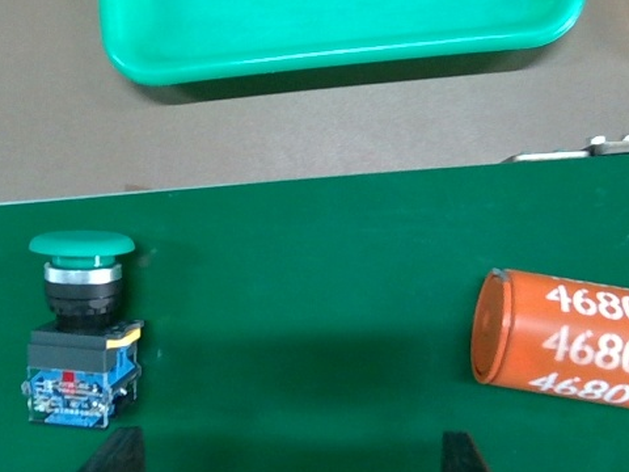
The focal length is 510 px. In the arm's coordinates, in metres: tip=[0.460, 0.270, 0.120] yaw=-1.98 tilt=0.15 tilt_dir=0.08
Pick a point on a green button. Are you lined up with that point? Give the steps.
Green button: pixel (84, 328)
Going straight down, the gripper lands at: (314, 397)
Offset right in the picture ~ -0.091 m
Offset up in the picture ~ 0.034 m
Picture right, in the arm's axes = (cos(yaw), sin(yaw)) = (cos(-1.98), sin(-1.98)) = (-0.398, -0.917)
Picture up, in the arm's axes = (-sin(yaw), cos(yaw)) = (0.917, -0.398)
Move = offset right * picture right + offset up * picture up = -0.091 * (-0.398, -0.917) + 0.034 * (0.917, -0.398) = (0.067, 0.070) m
Target = tip + move = (0.460, 0.270) + (0.067, 0.070) = (0.527, 0.340) m
Length of the move = sqrt(0.067**2 + 0.070**2) = 0.097 m
Lined up (within 0.02 m)? 0.097 >= 0.02, so no
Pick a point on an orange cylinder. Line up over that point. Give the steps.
Orange cylinder: pixel (604, 342)
Going straight down, the gripper lands at: (314, 397)
Offset right in the picture ~ 0.109 m
Offset up in the picture ~ 0.029 m
Picture right, in the arm's axes = (cos(yaw), sin(yaw)) = (cos(-1.98), sin(-1.98)) = (-0.398, -0.917)
Picture up, in the arm's axes = (-sin(yaw), cos(yaw)) = (0.917, -0.398)
Move = offset right * picture right + offset up * picture up = 0.109 * (-0.398, -0.917) + 0.029 * (0.917, -0.398) = (-0.017, -0.111) m
Target = tip + move = (0.460, 0.270) + (-0.017, -0.111) = (0.443, 0.159) m
Length of the move = sqrt((-0.017)**2 + (-0.111)**2) = 0.112 m
Lined up to begin with (within 0.02 m)? 0.112 >= 0.02, so no
